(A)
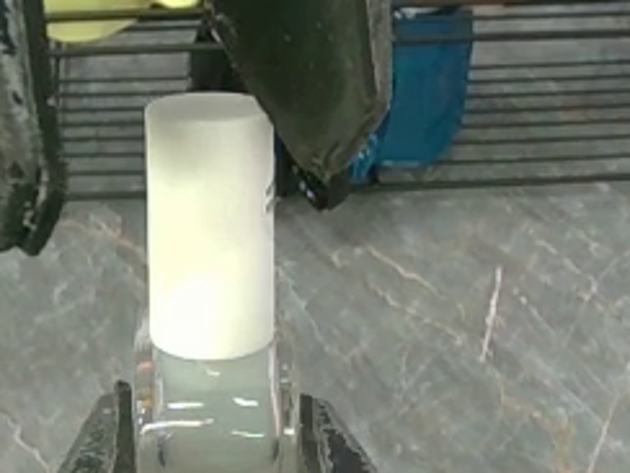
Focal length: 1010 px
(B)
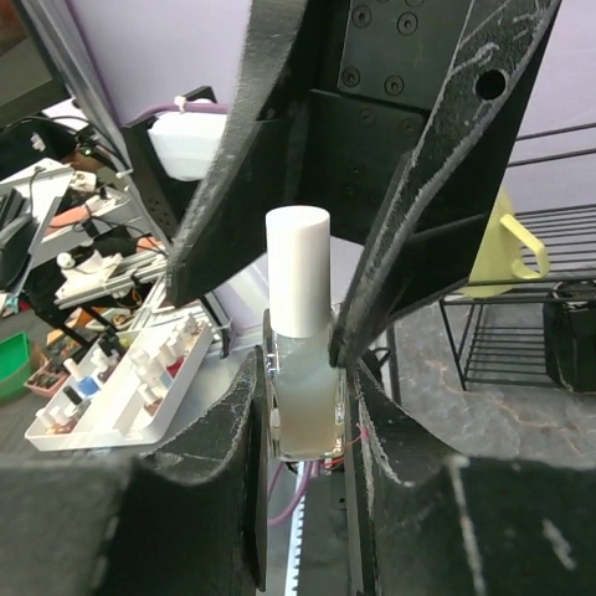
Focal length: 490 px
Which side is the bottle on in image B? left
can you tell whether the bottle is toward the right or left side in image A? left
